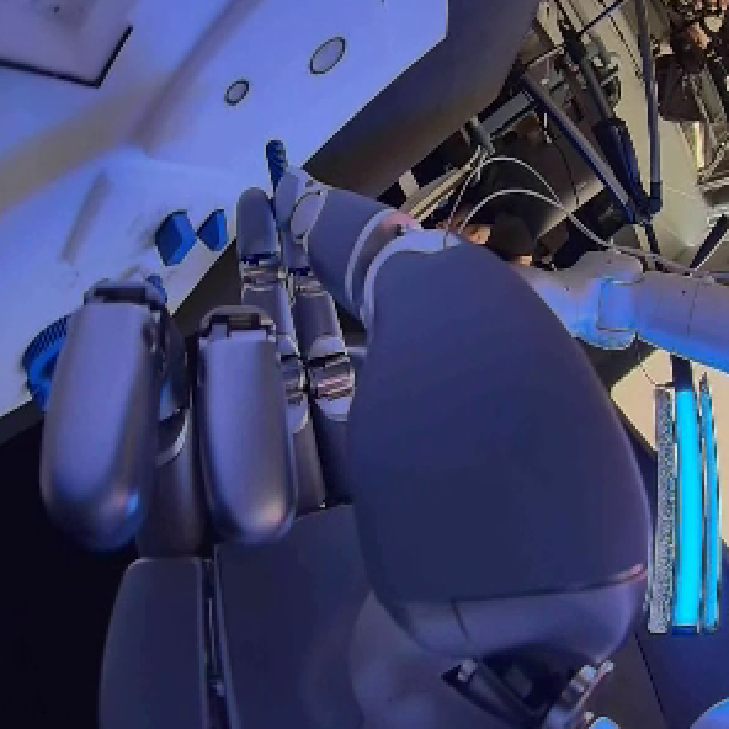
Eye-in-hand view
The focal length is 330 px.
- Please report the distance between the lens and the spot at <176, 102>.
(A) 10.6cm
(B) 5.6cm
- (A) 10.6cm
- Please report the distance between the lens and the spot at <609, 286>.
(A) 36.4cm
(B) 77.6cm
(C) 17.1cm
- (A) 36.4cm
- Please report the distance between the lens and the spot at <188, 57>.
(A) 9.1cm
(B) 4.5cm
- (A) 9.1cm
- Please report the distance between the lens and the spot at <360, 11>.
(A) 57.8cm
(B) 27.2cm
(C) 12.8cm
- (C) 12.8cm
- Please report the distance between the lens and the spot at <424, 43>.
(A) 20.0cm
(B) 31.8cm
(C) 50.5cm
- (A) 20.0cm
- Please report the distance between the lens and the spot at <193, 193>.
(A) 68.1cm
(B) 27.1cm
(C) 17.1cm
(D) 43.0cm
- (C) 17.1cm
